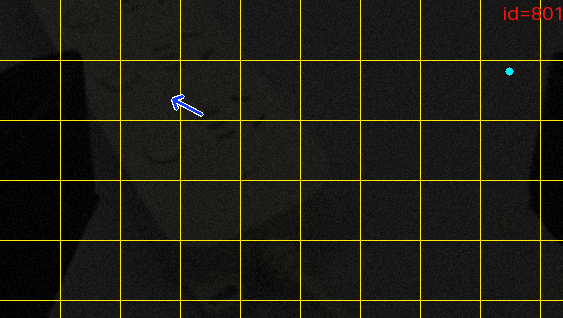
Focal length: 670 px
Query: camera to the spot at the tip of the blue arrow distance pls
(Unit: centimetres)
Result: Roughly 26.2 cm.
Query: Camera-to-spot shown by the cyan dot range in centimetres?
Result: Roughly 31.8 cm.
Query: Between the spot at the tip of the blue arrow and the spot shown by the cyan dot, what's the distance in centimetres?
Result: Roughly 16.3 cm.
